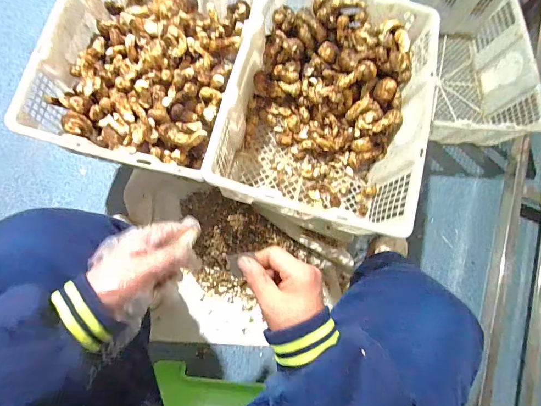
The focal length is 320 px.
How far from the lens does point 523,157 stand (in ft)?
2.79

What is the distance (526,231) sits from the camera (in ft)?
2.81

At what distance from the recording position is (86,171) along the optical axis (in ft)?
2.76

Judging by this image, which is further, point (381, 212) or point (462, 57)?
point (462, 57)

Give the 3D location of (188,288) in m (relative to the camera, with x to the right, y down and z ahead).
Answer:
(-0.198, 0.204, 0.788)

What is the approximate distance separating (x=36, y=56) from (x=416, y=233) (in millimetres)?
922

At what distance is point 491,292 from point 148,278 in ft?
2.77

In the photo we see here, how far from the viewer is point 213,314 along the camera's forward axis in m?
0.80

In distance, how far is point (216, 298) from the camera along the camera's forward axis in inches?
31.36

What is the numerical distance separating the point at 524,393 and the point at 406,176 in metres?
0.61

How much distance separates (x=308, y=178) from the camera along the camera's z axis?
0.68 meters

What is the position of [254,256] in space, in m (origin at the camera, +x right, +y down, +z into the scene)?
(-0.018, 0.057, 0.346)

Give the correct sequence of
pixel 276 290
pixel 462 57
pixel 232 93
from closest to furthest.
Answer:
pixel 276 290
pixel 232 93
pixel 462 57

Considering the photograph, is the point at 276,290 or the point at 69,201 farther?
the point at 69,201

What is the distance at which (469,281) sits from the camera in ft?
2.76

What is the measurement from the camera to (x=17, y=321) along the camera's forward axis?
0.27m

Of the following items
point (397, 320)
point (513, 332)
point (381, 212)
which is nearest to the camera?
point (397, 320)

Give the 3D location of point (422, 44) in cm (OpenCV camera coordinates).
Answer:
(30.9, -32.4, 63.4)

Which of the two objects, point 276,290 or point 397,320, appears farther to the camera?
point 397,320

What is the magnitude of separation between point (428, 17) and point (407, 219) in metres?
0.41

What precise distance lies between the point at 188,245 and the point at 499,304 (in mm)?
843

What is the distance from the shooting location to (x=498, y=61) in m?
0.90

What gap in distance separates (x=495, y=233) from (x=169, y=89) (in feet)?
2.91
